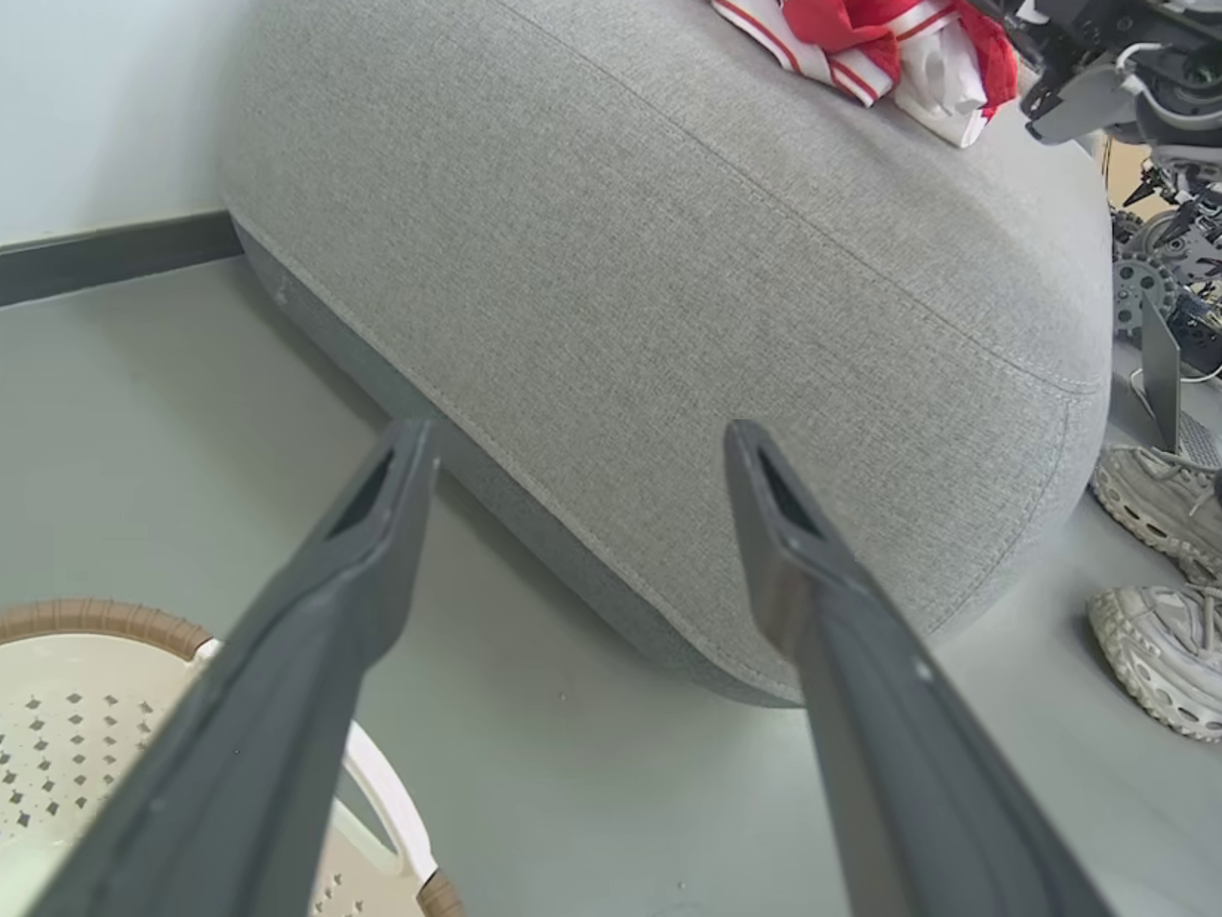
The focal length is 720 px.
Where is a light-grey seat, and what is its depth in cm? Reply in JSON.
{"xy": [600, 237], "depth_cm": 34.9}
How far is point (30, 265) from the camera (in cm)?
47.9
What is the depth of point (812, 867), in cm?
47.5
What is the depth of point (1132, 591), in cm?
72.6
